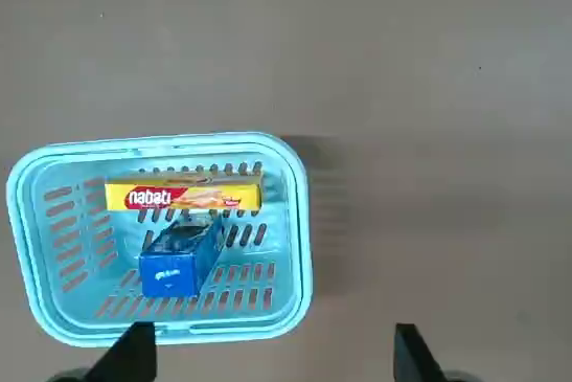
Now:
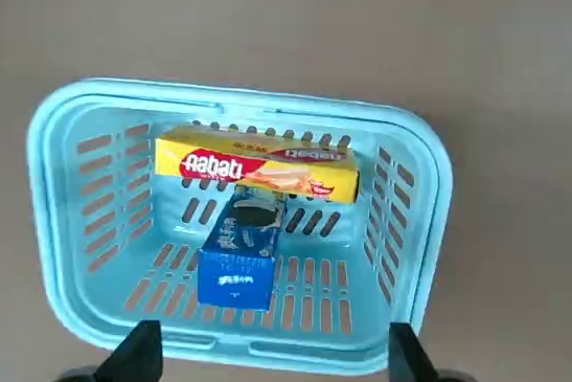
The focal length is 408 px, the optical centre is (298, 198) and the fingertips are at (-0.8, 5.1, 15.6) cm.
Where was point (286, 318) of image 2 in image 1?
[220, 305]
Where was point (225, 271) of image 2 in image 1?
[159, 269]
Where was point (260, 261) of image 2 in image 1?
[183, 256]
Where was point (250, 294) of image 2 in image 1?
[179, 283]
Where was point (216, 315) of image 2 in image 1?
[166, 311]
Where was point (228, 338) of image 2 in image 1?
[174, 325]
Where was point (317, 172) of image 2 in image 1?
[226, 189]
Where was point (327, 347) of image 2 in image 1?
[251, 320]
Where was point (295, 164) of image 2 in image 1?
[210, 187]
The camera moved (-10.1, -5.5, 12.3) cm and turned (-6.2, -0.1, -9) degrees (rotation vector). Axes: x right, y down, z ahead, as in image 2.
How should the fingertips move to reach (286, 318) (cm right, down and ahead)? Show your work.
Match in image 1: (220, 305)
Lens distortion: small
Corrected for the turn = (220, 305) rotated by (6.2, 0.1, 9) degrees = (210, 246)
Parallax in x = 210 - 286 = -76 px
Pixels from centre = 210 - 298 = -88 px
Depth = (focal length * move right - pixels from centre * move ahead) / parallax = (408 * (-10.1) - (-88) * 12.3) / (-76) = (-4120.8 - (-1082.4)) / (-76) = -3038.4 / (-76) = 40.0 cm
Right of the camera ~ -1.3 cm
Down from the camera ~ 11.9 cm
Offset = (right, down, depth) - fingertips = (-1.3, 11.9, 40.0) - (-0.8, 5.1, 15.6) = (-0.5, 6.8, 24.4) cm
If I closed now, would that point be between the fingertips? no
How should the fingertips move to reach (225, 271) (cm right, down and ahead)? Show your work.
Match in image 1: (159, 269)
Lens distortion: small
Corrected for the turn = (159, 269) rotated by (6.2, 0.1, 9) degrees = (155, 202)
Parallax in x = 155 - 225 = -70 px
Pixels from centre = 155 - 298 = -143 px
Depth = (focal length * move right - pixels from centre * move ahead) / parallax = (408 * (-10.1) - (-143) * 12.3) / (-70) = (-4120.8 - (-1758.9)) / (-70) = -2361.9 / (-70) = 33.7 cm
Right of the camera = (x - centre x) * depth / focal length = (225 - 298) * 33.7 / 408 = -6.0 cm
Down from the camera = (y - centre y) * depth / focal length = (271 - 198) * 33.7 / 408 = 6.0 cm
Offset = (right, down, depth) - fingertips = (-6.0, 6.0, 33.7) - (-0.8, 5.1, 15.6) = (-5.2, 0.9, 18.1) cm
If I closed now, would that point be between the fingertips? no
